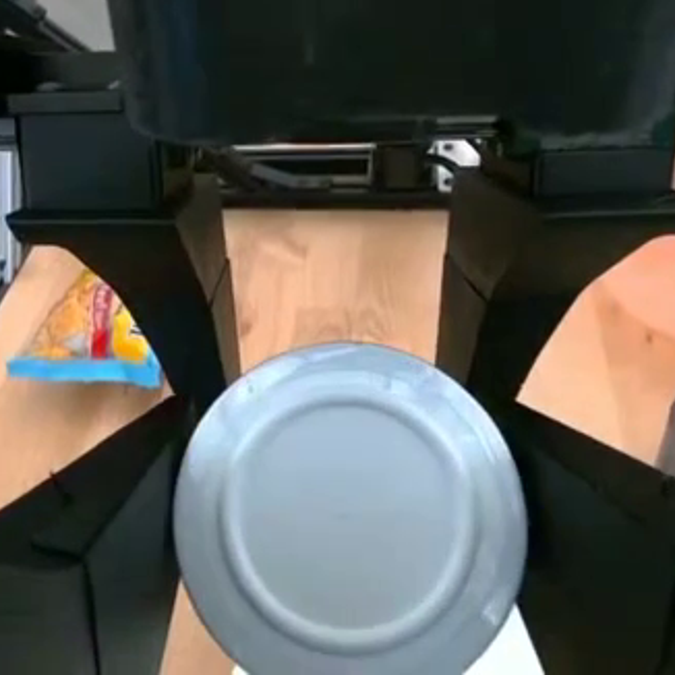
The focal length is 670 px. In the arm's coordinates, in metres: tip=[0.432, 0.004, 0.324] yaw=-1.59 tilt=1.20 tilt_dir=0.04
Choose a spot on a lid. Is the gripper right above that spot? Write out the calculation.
Lid: pixel (348, 506)
Where the gripper would land: (330, 420)
Error right in the image ≈ 0.001 m
Error up in the image ≈ -0.024 m
Image right, in the arm's axes = (cos(yaw), sin(yaw)) = (cos(-1.59), sin(-1.59)) = (-0.019, -1.000)
Image up, in the arm's axes = (-sin(yaw), cos(yaw)) = (1.000, -0.019)
Move = error right × image right + error up × image up = 0.001 × (-0.019, -1.000) + (-0.024) × (1.000, -0.019) = (-0.024, -0.001) m
Target = tip + move = (0.432, 0.004) + (-0.024, -0.001) = (0.408, 0.003) m
Length of the move = √((-0.024)² + (-0.001)²) = 0.024 m
Lined up (within 0.02 m)? 0.024 ≥ 0.02, so no
